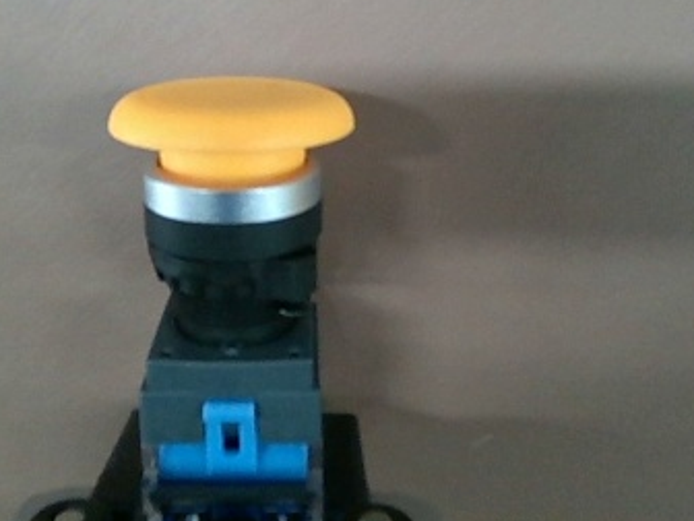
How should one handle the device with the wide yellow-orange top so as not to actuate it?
It should be held by its dark body, without pressing down on the top.

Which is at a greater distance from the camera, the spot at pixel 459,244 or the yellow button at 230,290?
spot at pixel 459,244

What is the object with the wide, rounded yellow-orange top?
A mushroom-head push button

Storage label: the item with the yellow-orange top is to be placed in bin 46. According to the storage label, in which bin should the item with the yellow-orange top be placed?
The item should be placed in bin 46.

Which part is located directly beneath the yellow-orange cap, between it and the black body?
A silver-coloured ring

